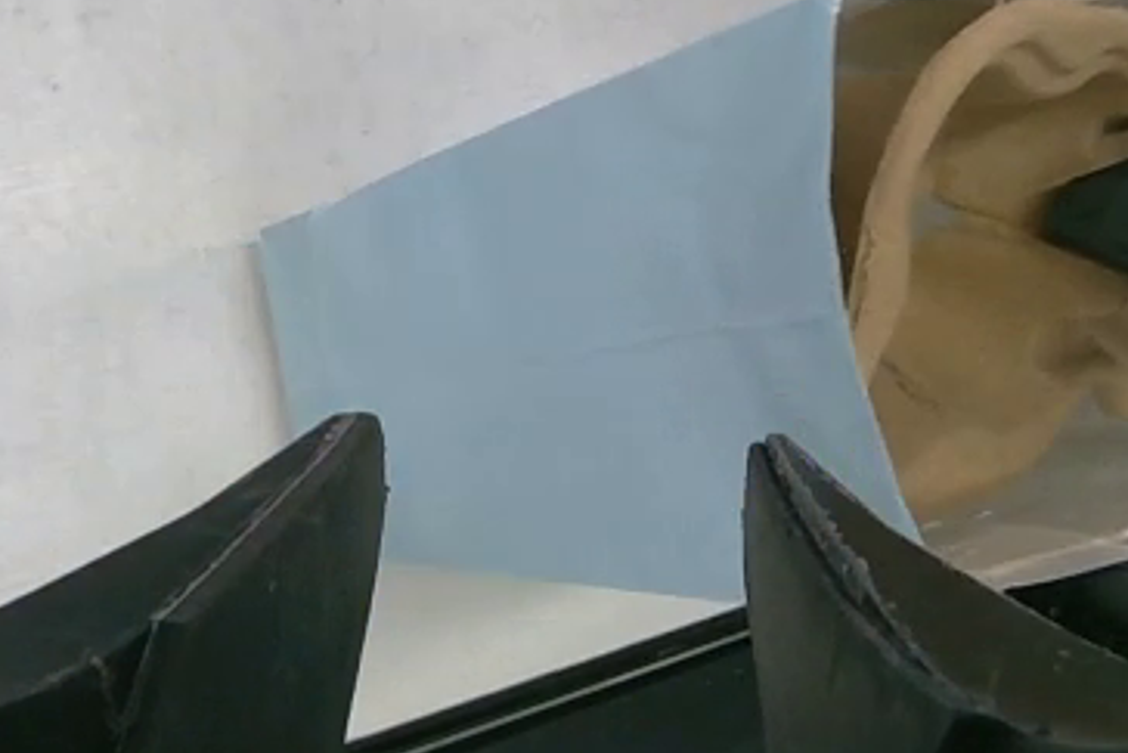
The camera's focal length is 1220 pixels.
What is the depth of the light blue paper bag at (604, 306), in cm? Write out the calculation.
Physical size ≈ 10.1 cm
Opposite edges: (528, 117), (723, 600)
Size in the image = √((723 − 528)² + (600 − 117)²) = 521 px
Depth = focal length × physical size ÷ size in the image = 1220 × 10.1 ÷ 521 = 23.7 cm
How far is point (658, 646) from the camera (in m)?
0.512
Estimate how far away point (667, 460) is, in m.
0.231
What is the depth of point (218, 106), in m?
0.427
